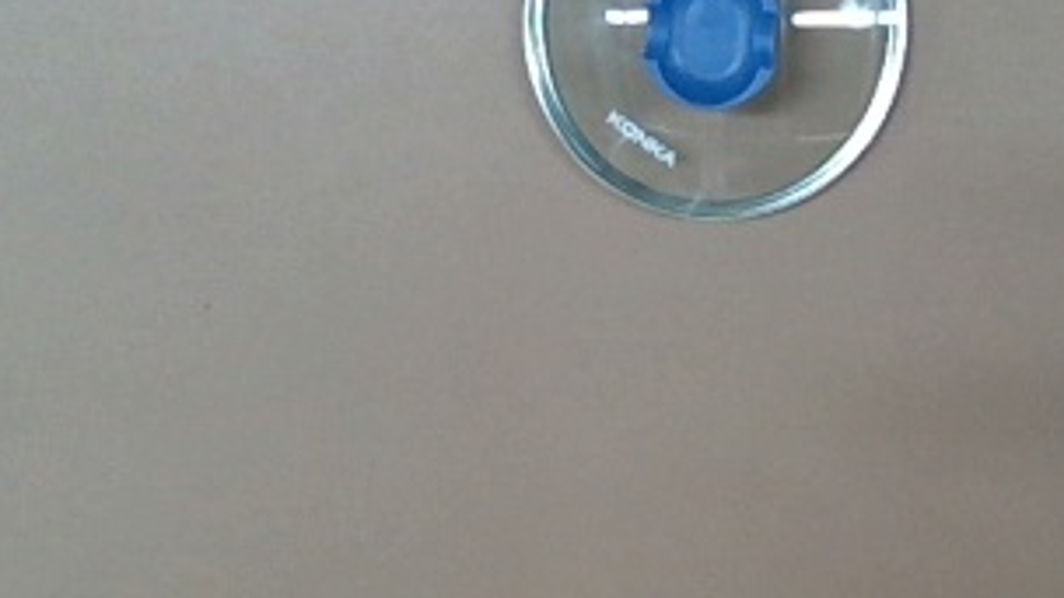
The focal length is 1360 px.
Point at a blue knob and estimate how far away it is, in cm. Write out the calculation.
Pixel: (712, 19)
Edge pixels: (647, 28), (776, 41)
Span in pixels = sqrt((776 - 647)^2 + (41 - 28)^2) = 130 px
Physical span: about 5.4 cm
Distance = focal length * physical span / span in pixels = 1360 * 5.4 / 130 = 56.5 cm
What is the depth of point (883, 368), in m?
0.654
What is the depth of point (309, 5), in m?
0.623
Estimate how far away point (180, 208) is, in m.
0.645
